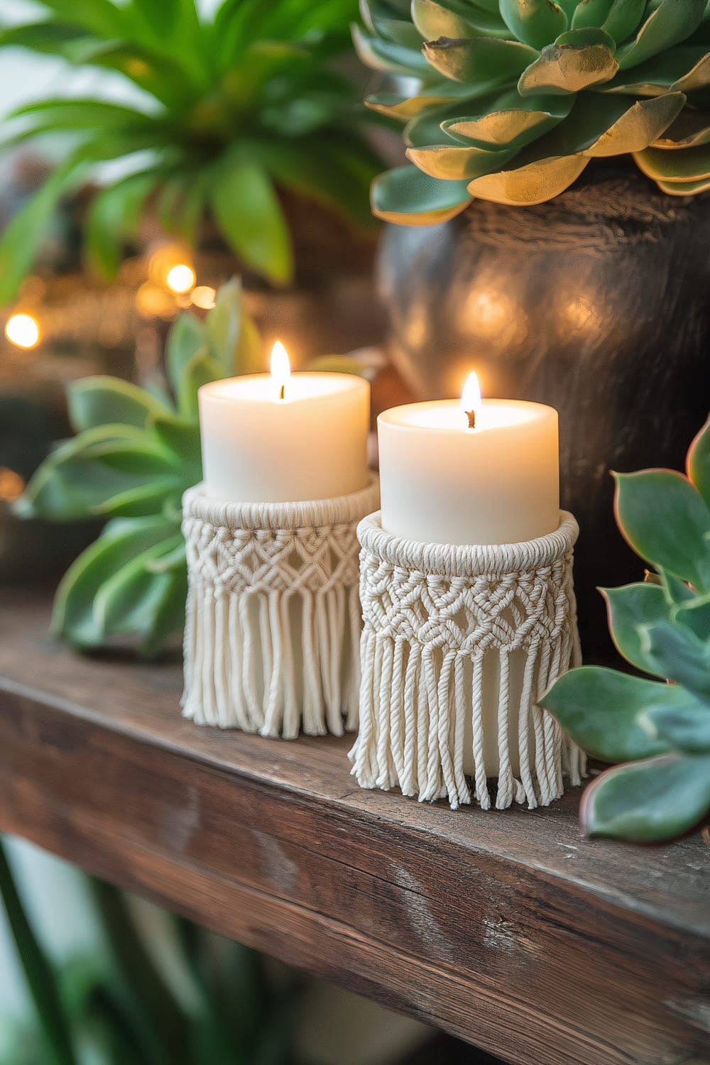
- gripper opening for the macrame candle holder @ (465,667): 8.1 centimetres
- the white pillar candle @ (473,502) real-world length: 14.7 centimetres
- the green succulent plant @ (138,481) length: 18.7 centimetres
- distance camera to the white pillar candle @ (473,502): 56.7 centimetres
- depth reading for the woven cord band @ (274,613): 63.5 centimetres
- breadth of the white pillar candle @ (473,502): 6.5 centimetres
